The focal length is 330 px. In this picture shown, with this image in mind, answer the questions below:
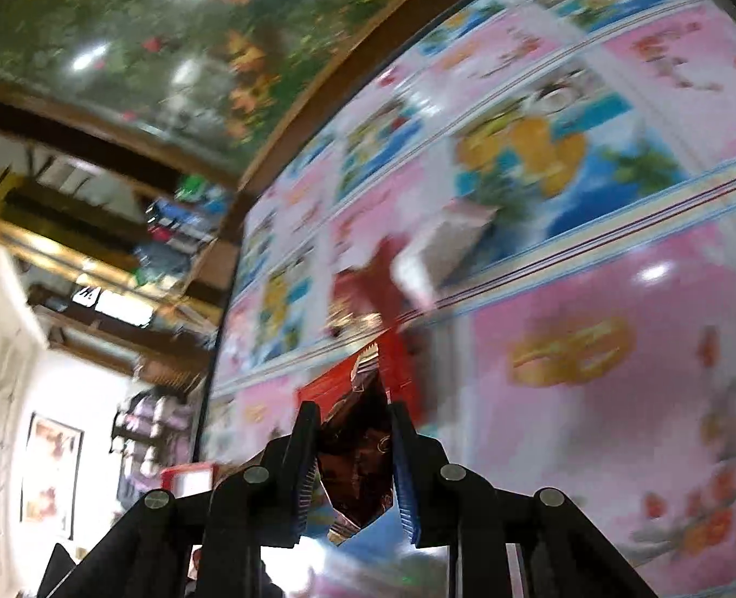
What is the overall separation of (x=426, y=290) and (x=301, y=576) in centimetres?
18.5

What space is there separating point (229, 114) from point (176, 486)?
1.28 meters

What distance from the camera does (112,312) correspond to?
3.04m

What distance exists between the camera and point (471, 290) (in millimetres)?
148

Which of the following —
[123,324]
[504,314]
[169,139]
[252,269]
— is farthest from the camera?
[123,324]

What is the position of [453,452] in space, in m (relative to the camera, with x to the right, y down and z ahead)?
(0.035, 0.061, 0.121)

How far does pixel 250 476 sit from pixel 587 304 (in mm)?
119

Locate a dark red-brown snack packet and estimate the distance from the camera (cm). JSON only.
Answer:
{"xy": [357, 467], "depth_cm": 9.4}

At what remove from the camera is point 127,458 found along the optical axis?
90.89 inches

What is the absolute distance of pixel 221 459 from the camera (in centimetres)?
31.2

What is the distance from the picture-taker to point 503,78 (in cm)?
18.4

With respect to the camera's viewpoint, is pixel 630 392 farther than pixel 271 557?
No

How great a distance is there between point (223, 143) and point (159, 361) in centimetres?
311.6

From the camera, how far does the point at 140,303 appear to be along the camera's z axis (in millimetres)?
2061

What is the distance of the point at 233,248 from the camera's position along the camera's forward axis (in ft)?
4.79

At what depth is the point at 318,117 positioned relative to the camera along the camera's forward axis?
3.528ft

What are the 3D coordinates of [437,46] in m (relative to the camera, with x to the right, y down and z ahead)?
(0.079, -0.279, 0.283)

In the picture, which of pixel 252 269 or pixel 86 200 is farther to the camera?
pixel 86 200
